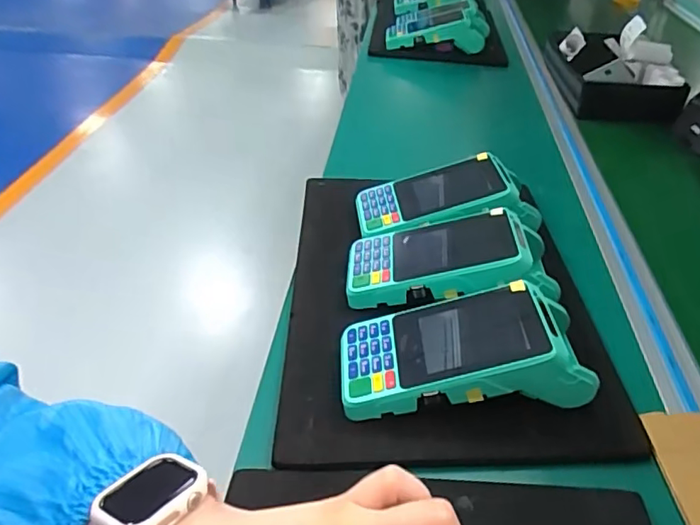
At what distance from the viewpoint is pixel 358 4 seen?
2473 mm

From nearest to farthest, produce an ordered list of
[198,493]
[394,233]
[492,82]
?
[198,493] → [394,233] → [492,82]

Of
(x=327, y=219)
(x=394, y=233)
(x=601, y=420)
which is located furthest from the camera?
(x=327, y=219)

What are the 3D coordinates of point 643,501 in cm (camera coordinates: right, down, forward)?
(18.3, 15.0, 32.6)

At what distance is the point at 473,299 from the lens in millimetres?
399

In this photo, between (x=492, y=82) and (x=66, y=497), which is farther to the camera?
(x=492, y=82)

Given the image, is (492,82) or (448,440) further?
(492,82)

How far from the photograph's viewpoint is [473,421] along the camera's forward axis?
0.363m

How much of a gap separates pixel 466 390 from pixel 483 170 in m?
0.263

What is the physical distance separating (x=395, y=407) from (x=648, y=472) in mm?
172

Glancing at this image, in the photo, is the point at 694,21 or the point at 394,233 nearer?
the point at 394,233

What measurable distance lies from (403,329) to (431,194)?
20.2 centimetres

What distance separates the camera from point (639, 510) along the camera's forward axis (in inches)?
12.51

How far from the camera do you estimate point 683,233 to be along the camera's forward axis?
0.786 meters

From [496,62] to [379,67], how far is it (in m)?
0.219

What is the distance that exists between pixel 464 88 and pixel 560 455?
806 mm

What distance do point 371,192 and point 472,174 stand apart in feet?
0.340

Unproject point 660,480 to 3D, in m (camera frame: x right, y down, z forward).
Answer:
(0.201, 0.142, 0.336)

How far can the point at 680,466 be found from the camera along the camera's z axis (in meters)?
0.342

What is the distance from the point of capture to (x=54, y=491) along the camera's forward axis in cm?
26.7

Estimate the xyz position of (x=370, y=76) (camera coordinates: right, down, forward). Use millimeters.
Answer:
(41, -358, 1056)

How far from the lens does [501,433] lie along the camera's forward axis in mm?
361

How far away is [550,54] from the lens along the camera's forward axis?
102.9 centimetres
